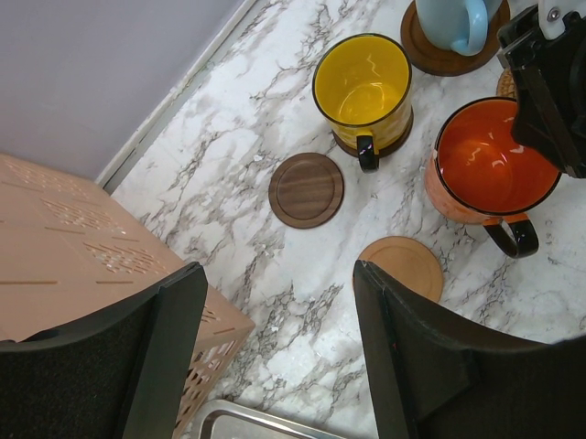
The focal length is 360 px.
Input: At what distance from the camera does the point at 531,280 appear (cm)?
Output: 33.4
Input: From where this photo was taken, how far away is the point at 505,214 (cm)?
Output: 26.1
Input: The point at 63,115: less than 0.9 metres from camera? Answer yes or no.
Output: Yes
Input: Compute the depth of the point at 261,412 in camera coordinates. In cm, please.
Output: 39.1
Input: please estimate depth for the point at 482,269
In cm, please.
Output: 34.8
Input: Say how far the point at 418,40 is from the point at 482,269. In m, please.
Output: 0.255
